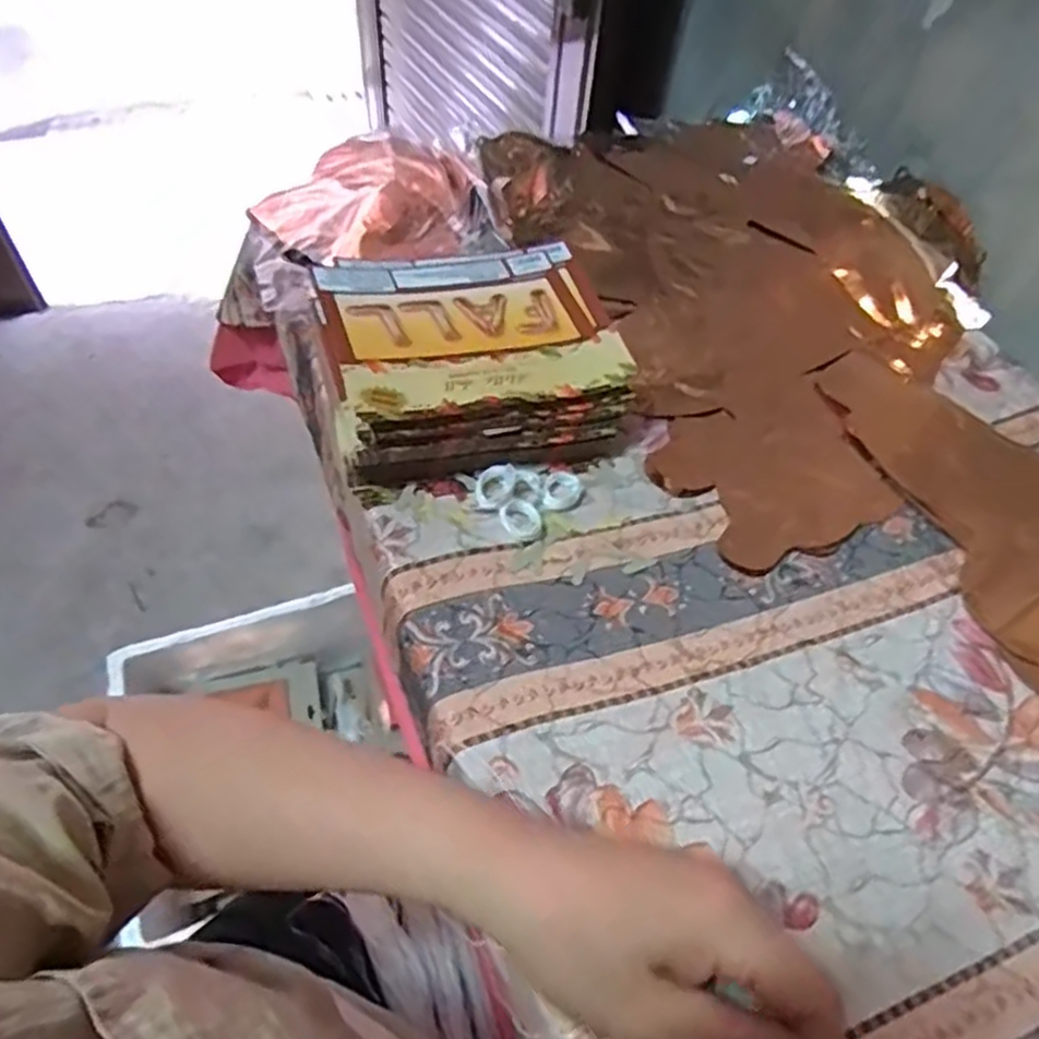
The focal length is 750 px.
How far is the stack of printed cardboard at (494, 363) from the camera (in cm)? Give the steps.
Edge pixels: (334, 382), (624, 342)
Real size ≈ 22.5 cm
Size in pixels = √((624 − 334)² + (382 − 342)²) = 293 px
Distance from the camera = focal length × real size ÷ size in pixels = 750 × 22.5 ÷ 293 = 57.6 cm
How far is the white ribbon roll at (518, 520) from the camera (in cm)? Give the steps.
Edge pixels: (506, 503), (540, 537)
Real size ≈ 3.4 cm
Size in pixels = √((540 − 506)² + (537 − 503)²) = 48 px
Distance from the camera = focal length × real size ÷ size in pixels = 750 × 3.4 ÷ 48 = 53.1 cm
